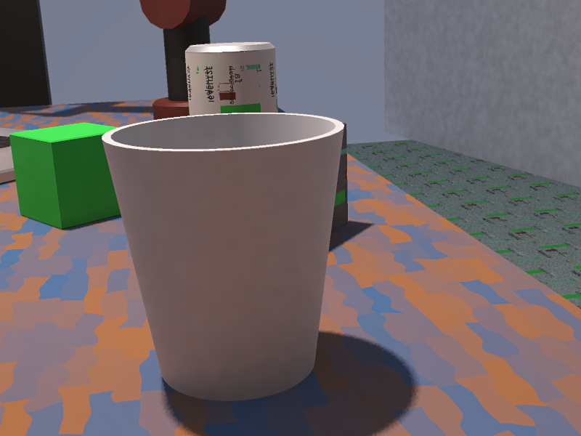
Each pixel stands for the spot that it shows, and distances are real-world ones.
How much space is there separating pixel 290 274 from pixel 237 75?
13.80 inches

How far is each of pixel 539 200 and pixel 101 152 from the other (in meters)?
3.29

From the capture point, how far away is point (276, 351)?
0.857 ft

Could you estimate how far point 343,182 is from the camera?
465mm

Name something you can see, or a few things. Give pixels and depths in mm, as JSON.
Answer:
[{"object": "cup", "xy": [229, 243], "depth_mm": 240}]

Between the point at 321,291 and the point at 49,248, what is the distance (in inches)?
9.32

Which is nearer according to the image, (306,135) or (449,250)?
(306,135)

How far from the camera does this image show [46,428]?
9.90 inches

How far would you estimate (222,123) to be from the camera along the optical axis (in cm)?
30.8

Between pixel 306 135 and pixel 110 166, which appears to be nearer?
pixel 110 166

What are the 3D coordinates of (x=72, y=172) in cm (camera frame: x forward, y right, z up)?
(48.6, -14.4, 3.0)

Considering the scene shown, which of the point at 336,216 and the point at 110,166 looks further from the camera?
the point at 336,216

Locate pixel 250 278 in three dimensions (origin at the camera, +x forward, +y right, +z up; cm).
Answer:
(24.6, -1.3, -2.0)

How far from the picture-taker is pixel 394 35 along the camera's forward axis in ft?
17.26

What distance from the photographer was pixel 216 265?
24.3cm

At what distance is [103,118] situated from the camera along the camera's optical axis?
3.377ft

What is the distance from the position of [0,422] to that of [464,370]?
17.0 centimetres

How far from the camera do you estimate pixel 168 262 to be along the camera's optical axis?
247 millimetres
